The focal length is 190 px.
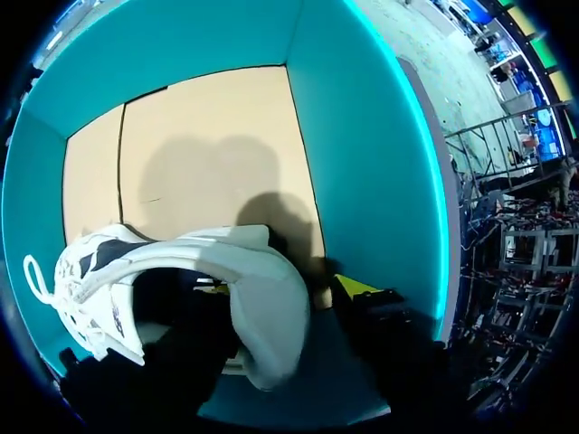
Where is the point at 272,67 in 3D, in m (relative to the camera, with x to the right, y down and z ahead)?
(-0.025, -0.168, 0.183)

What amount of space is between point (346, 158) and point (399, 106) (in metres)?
0.056

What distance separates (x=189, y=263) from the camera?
0.076 meters

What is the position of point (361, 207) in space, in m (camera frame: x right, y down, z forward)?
(0.039, -0.001, 0.107)

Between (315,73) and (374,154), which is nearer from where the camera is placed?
(374,154)

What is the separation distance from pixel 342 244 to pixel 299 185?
72 millimetres

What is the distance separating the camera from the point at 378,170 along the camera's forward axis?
0.085 meters

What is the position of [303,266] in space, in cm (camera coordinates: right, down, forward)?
(0.9, 5.6, 18.0)

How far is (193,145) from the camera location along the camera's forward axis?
0.164 m

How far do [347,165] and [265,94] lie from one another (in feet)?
0.440

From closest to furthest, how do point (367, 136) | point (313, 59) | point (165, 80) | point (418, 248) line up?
point (418, 248)
point (367, 136)
point (313, 59)
point (165, 80)

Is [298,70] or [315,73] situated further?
[298,70]

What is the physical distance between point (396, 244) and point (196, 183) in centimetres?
16.8

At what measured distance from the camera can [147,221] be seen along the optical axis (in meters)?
0.152

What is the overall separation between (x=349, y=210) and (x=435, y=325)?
0.088 meters

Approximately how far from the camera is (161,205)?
15.6cm

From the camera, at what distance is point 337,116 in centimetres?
11.0

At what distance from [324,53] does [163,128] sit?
0.561 feet

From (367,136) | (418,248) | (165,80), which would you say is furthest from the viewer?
(165,80)

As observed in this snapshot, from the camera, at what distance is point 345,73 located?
0.286 feet

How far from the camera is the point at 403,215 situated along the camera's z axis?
0.244 feet

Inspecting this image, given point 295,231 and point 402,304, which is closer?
point 402,304

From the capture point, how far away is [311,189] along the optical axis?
18.6cm
